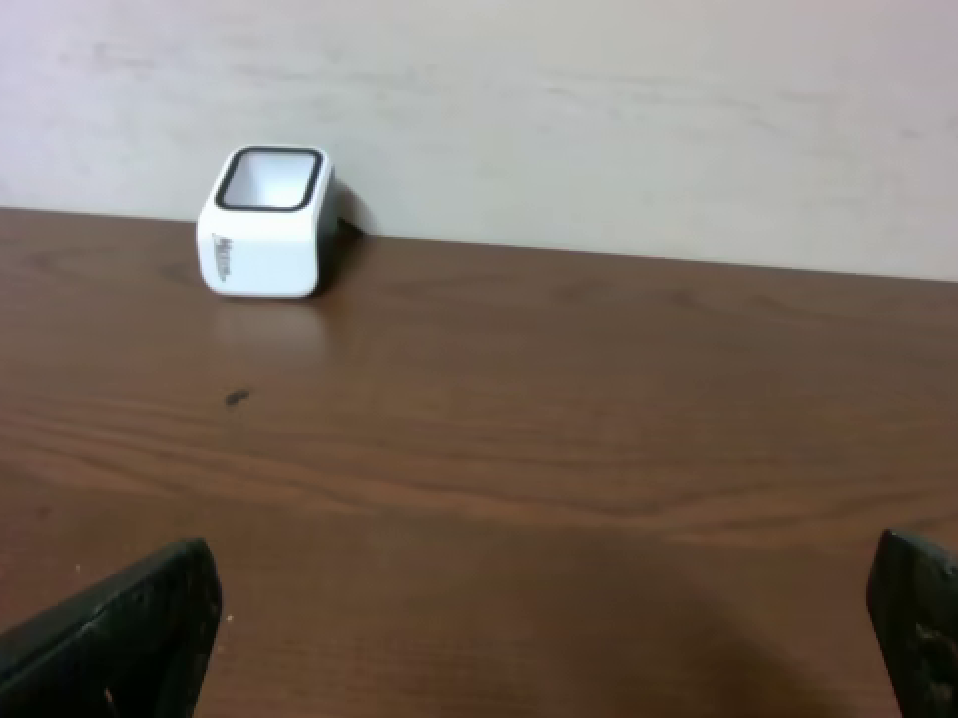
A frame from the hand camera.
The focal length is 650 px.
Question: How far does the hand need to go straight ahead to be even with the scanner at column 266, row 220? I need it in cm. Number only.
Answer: 39.4

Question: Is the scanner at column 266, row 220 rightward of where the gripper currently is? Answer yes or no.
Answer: no

